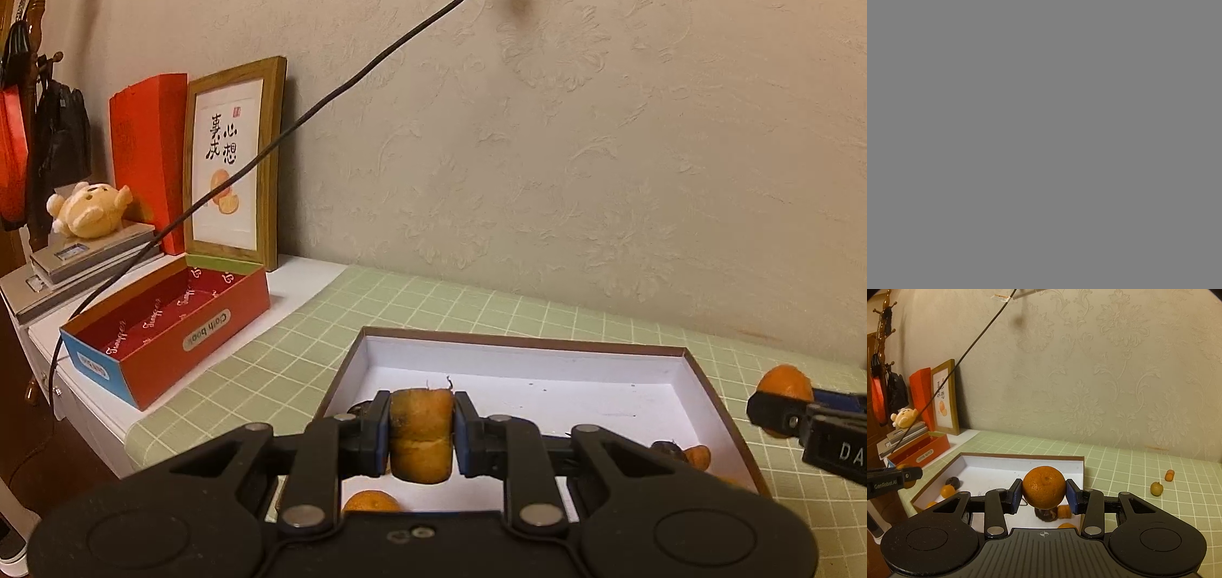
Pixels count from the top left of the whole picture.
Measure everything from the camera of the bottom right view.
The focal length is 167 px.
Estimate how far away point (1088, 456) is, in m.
0.413
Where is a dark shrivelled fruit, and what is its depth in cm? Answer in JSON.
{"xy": [1046, 514], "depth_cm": 24.6}
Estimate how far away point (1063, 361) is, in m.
0.424
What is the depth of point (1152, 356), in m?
0.305
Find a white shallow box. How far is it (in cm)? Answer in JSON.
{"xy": [1022, 465], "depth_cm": 38.1}
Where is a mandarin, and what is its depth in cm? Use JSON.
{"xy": [1044, 487], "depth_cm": 12.2}
